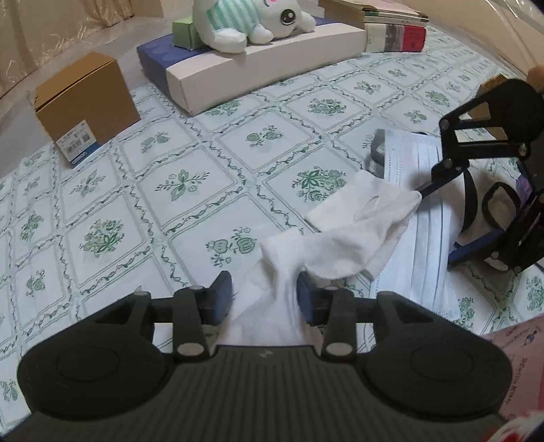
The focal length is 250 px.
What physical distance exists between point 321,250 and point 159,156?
0.20 metres

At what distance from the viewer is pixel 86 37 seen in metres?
1.00

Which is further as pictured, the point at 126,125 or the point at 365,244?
the point at 126,125

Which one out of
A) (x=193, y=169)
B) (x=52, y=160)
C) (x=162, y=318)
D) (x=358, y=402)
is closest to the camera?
(x=358, y=402)

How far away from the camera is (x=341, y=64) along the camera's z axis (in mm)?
363

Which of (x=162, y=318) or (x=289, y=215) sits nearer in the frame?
(x=162, y=318)

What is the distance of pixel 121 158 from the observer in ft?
0.86

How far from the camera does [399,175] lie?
19.1cm

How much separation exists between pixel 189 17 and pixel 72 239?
352 mm

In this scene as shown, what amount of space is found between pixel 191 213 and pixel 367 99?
27.2 centimetres

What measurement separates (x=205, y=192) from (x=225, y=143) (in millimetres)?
67

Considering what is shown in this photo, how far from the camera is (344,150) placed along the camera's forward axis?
0.25 metres

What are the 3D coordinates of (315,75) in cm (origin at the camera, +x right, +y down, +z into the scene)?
(7.5, -21.1, 33.8)

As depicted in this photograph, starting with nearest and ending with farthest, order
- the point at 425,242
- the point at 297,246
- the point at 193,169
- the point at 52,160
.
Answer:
the point at 297,246 → the point at 425,242 → the point at 193,169 → the point at 52,160

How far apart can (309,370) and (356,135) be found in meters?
0.26

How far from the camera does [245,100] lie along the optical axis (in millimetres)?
307

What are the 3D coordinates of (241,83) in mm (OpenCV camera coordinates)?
(-32, -173, 302)

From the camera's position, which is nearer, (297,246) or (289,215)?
(297,246)

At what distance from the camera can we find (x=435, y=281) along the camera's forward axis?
0.526 ft

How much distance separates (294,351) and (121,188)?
0.24 m

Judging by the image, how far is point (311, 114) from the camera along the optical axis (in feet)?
0.94

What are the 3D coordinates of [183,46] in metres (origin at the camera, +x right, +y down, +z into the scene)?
(-0.128, -0.262, 0.316)

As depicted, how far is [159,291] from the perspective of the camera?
0.17 metres
